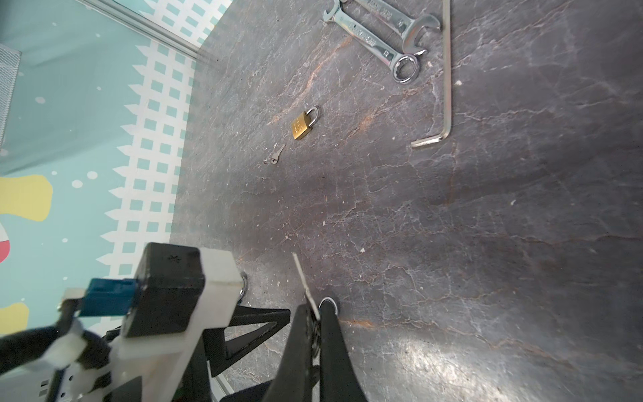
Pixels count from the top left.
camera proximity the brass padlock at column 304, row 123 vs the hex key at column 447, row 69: The hex key
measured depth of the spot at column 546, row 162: 124 mm
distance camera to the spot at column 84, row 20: 614 mm
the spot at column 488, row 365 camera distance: 130 mm
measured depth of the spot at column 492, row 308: 133 mm
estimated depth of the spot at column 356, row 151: 220 mm
